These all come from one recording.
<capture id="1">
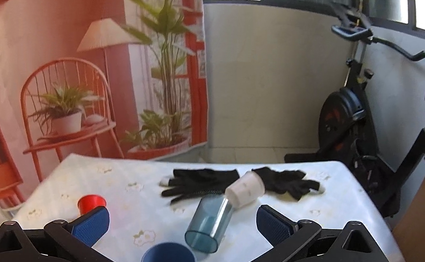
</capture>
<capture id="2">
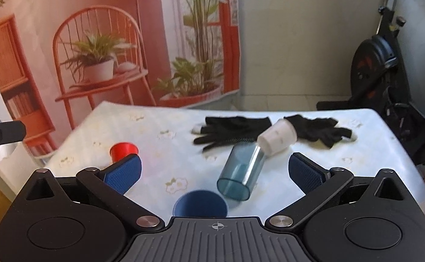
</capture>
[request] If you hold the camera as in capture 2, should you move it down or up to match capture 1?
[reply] Up.
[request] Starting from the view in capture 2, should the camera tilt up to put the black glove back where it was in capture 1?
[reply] Yes.
